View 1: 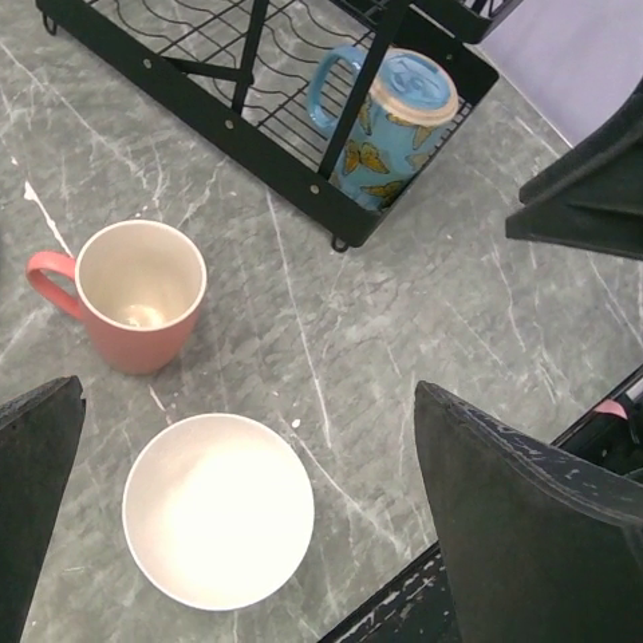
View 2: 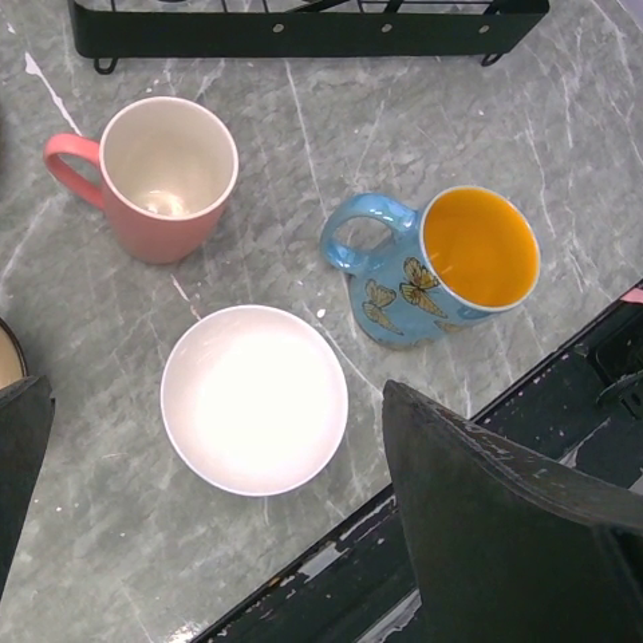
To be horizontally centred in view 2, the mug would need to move left.
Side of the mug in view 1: left.
